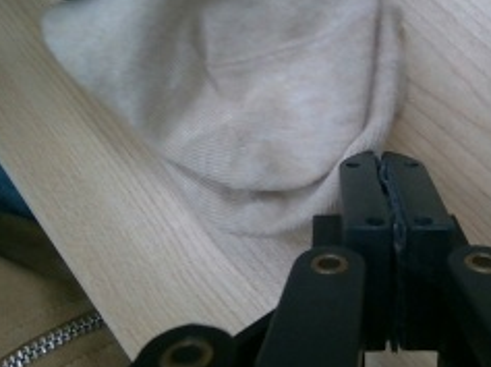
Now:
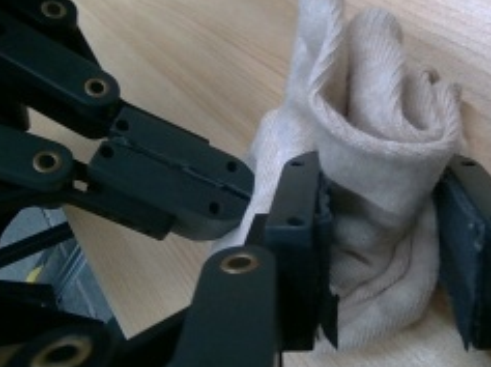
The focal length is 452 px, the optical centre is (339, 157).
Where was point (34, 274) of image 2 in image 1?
out of view
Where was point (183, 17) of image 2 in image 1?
out of view
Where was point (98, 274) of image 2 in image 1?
out of view
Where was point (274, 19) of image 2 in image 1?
out of view
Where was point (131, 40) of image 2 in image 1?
out of view
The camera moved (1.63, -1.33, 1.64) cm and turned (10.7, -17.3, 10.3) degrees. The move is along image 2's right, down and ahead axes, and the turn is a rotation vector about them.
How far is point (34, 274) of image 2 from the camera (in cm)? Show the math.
Match in image 1: out of view, so can't triangulate
Estimated depth ≈ 159.7 cm
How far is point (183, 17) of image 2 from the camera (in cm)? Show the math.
Match in image 1: out of view, so can't triangulate
Estimated depth ≈ 21.0 cm
